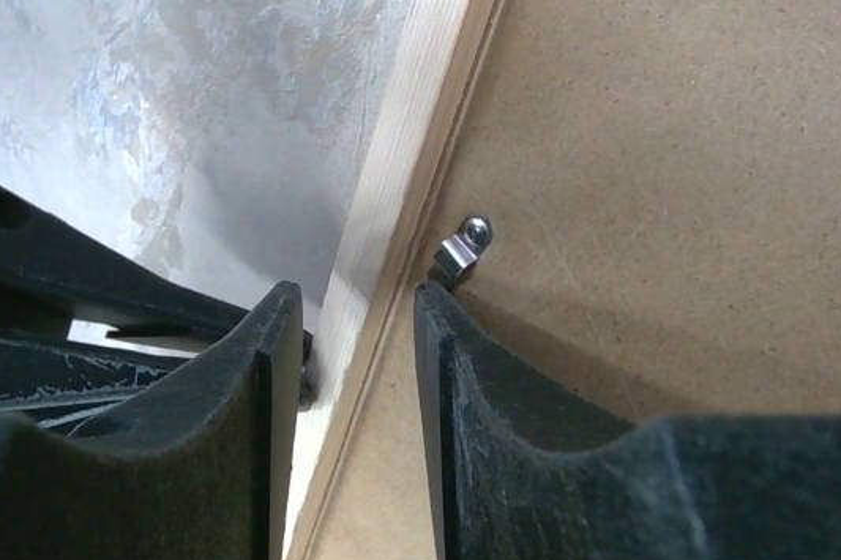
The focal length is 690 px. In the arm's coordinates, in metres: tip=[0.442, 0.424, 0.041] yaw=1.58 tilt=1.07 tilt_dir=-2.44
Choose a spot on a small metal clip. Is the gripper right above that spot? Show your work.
Small metal clip: at (461, 250)
Going straight down, the gripper lands at: (381, 291)
Gap right in the picture ≈ 0.017 m
Gap up in the picture ≈ 0.011 m
Picture right, in the arm's axes = (cos(yaw), sin(yaw)) = (cos(1.58), sin(1.58)) = (-0.009, 1.000)
Picture up, in the arm's axes = (-sin(yaw), cos(yaw)) = (-1.000, -0.009)
Move = gap right * picture right + gap up * picture up = 0.017 * (-0.009, 1.000) + 0.011 * (-1.000, -0.009) = (-0.011, 0.017) m
Target = tip + move = (0.442, 0.424) + (-0.011, 0.017) = (0.431, 0.441) m
Distance to move = sqrt((-0.011)^2 + 0.017^2) = 0.02025 m
Lined up (within 0.02 m)? 0.02025 >= 0.02, so no
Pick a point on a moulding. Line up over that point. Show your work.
Moulding: at (442, 57)
Going straight down, the gripper lands at: (381, 291)
Gap right in the picture ≈ 0.020 m
Gap up in the picture ≈ 0.050 m
Picture right, in the arm's axes = (cos(yaw), sin(yaw)) = (cos(1.58), sin(1.58)) = (-0.009, 1.000)
Picture up, in the arm's axes = (-sin(yaw), cos(yaw)) = (-1.000, -0.009)
Move = gap right * picture right + gap up * picture up = 0.020 * (-0.009, 1.000) + 0.050 * (-1.000, -0.009) = (-0.050, 0.020) m
Target = tip + move = (0.442, 0.424) + (-0.050, 0.020) = (0.392, 0.444) m
Distance to move = sqrt((-0.050)^2 + 0.020^2) = 0.054 m
Already lined up (within 0.02 m)? 0.054 >= 0.02, so no
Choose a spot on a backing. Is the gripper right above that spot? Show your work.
Backing: at (758, 120)
Going straight down, the gripper lands at: (381, 291)
Gap right in the picture ≈ 0.073 m
Gap up in the picture ≈ 0.038 m
Picture right, in the arm's axes = (cos(yaw), sin(yaw)) = (cos(1.58), sin(1.58)) = (-0.009, 1.000)
Picture up, in the arm's axes = (-sin(yaw), cos(yaw)) = (-1.000, -0.009)
Move = gap right * picture right + gap up * picture up = 0.073 * (-0.009, 1.000) + 0.038 * (-1.000, -0.009) = (-0.039, 0.073) m
Target = tip + move = (0.442, 0.424) + (-0.039, 0.073) = (0.403, 0.497) m
Distance to move = sqrt((-0.039)^2 + 0.073^2) = 0.083 m
Lined up (within 0.02 m)? 0.083 >= 0.02, so no
